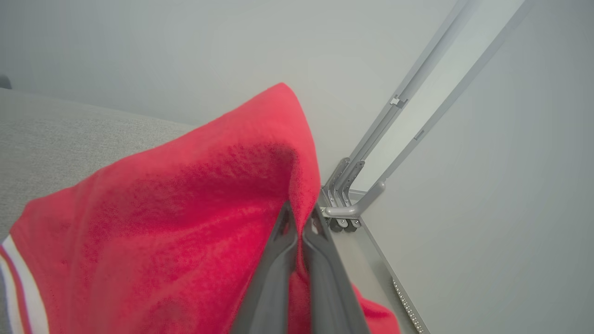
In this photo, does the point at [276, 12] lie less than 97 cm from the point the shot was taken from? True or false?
true
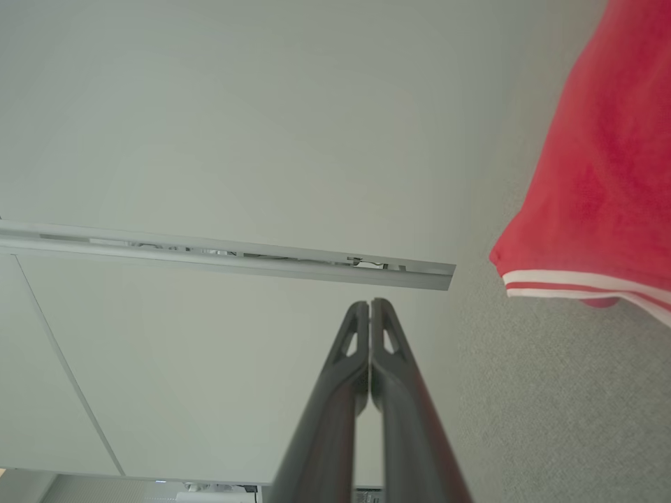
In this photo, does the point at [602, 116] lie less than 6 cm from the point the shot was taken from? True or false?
false
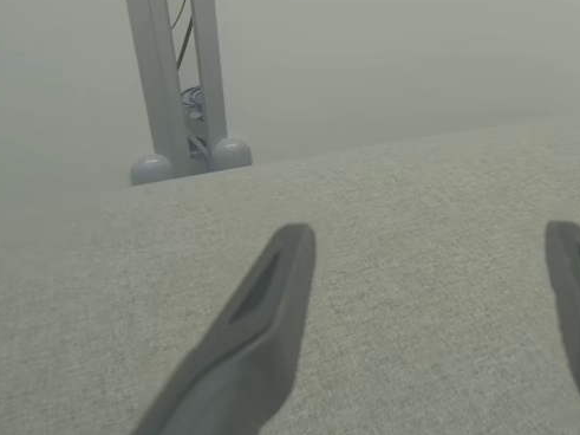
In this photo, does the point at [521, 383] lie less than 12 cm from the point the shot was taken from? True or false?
false
